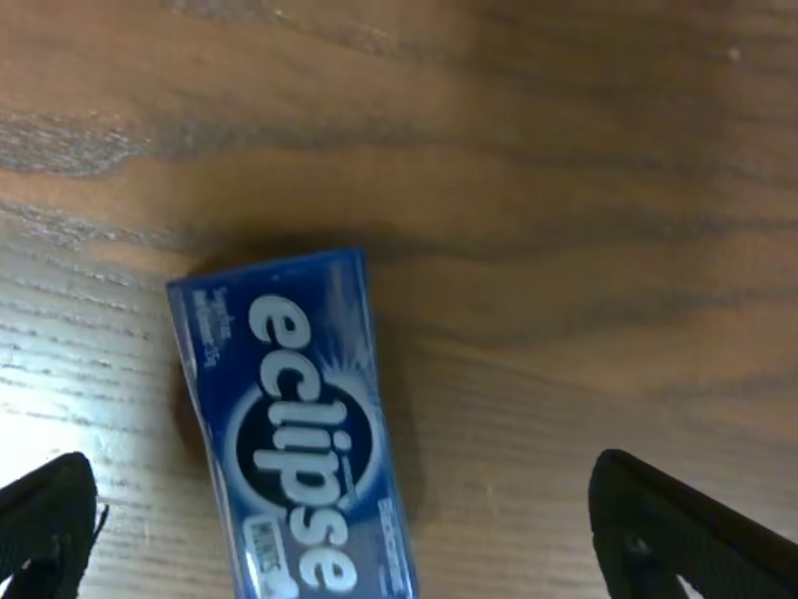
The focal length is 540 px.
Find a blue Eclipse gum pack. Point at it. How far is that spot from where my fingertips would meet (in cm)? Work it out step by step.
Where the fingertips would meet: pixel (333, 495), depth ≈ 9.5 cm
Blue Eclipse gum pack: pixel (298, 436), depth ≈ 10.6 cm
Forward = object depth - fingertip depth = 10.6 - 9.5 = 1.1 cm
Right of the fingertips ≈ -0.7 cm
Down from the fingertips ≈ -0.8 cm
Straight-line distance = √(forward² + right² + down²) = √(1.1² + (-0.7)² + (-0.8)²) = 1.5 cm
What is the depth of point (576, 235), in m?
0.13
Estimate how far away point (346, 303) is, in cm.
10.5
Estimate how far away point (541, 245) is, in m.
0.13
